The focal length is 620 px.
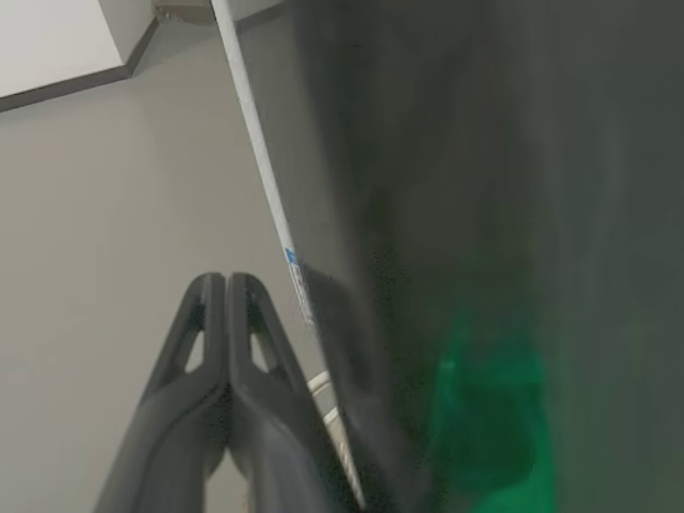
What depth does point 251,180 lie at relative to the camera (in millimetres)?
1109

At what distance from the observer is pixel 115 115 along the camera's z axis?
1.514 metres

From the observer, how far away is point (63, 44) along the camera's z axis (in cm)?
160.7

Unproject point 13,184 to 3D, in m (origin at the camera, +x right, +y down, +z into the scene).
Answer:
(-0.761, -0.168, 1.303)

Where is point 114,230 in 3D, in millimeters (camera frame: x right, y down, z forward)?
(-413, -46, 1060)

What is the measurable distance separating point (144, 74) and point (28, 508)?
1396mm

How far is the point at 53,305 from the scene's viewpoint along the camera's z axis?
0.915 m

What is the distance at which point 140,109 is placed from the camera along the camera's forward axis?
1.519m

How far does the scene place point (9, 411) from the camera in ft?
2.443

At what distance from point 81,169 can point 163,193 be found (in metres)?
0.296

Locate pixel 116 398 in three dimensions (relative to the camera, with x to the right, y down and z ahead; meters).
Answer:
(-0.284, 0.181, 0.739)

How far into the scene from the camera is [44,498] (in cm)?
63.6

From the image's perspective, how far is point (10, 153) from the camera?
1.461 m

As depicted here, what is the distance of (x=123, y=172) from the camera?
1.248m
